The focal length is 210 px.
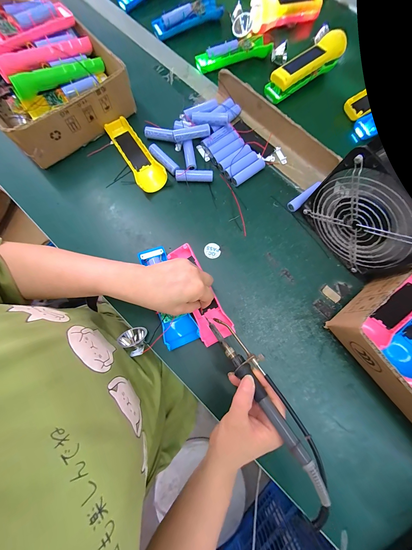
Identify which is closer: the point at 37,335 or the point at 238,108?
the point at 37,335

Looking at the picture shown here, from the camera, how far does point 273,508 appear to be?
0.822 metres

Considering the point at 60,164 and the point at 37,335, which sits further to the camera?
the point at 60,164

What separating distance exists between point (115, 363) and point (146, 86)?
1.790ft

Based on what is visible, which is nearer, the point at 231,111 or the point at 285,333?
the point at 285,333

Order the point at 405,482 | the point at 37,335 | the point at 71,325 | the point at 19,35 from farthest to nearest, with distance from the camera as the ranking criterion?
1. the point at 19,35
2. the point at 405,482
3. the point at 71,325
4. the point at 37,335

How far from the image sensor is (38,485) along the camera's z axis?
13.7cm

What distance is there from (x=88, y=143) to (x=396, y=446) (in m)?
0.699

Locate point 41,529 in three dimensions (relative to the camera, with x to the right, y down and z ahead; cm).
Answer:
(-10.2, 15.7, 13.2)

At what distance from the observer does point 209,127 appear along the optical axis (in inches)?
15.21

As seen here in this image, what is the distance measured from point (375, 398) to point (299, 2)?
776 mm

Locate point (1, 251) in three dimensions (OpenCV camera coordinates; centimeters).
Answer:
(-24.8, -2.9, 25.9)

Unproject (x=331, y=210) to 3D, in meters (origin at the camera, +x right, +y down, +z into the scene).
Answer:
(0.182, -0.094, 0.310)

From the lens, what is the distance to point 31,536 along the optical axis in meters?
0.128

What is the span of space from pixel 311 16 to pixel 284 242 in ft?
1.752

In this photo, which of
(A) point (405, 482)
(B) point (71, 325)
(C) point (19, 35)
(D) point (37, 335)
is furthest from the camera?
(C) point (19, 35)

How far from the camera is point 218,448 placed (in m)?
0.230

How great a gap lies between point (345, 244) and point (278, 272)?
10.6 centimetres

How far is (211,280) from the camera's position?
300 mm

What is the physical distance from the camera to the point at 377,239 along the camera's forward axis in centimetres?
27.5

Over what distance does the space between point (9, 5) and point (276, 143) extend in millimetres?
518

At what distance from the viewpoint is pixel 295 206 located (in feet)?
1.208

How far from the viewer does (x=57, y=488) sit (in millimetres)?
144
